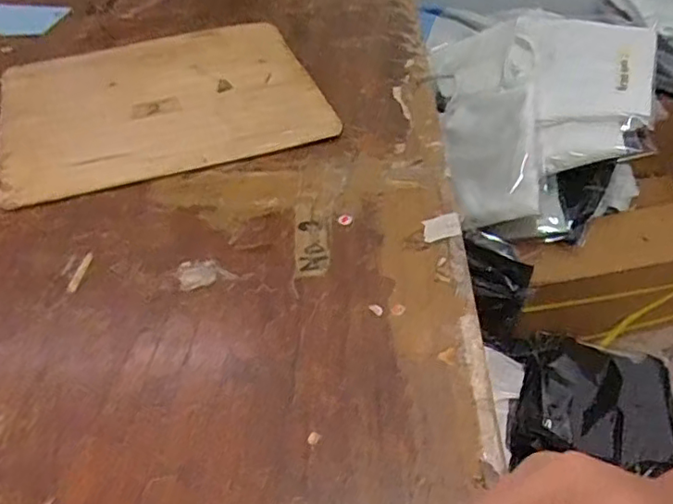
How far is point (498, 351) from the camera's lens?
3.513 feet

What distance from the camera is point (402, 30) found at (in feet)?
2.24

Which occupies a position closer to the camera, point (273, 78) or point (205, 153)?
point (205, 153)

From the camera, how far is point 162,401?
351mm

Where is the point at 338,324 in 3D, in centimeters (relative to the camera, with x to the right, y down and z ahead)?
(0.1, 4.7, 38.5)

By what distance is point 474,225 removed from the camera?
1046 mm

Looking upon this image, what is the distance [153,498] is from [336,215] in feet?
0.79

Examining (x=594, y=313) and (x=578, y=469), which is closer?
(x=578, y=469)

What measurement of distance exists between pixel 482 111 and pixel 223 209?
0.78 meters

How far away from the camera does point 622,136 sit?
1047 millimetres

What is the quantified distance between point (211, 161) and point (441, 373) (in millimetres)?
279

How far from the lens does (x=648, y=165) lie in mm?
1184

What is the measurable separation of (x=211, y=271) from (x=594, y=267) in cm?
85.6

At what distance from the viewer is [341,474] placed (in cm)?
31.0

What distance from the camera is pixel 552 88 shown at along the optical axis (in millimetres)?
1148

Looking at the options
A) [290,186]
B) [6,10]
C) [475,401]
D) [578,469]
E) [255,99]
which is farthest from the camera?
[6,10]

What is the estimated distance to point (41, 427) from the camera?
1.127 ft

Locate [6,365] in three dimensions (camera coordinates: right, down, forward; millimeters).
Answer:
(-201, 70, 377)

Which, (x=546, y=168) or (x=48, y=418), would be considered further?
(x=546, y=168)

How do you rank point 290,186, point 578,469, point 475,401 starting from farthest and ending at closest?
point 290,186, point 475,401, point 578,469

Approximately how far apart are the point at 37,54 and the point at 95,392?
46.5 centimetres

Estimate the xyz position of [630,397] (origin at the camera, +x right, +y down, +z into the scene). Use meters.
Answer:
(0.571, 0.281, 1.110)

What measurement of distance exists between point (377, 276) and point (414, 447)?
13.2cm
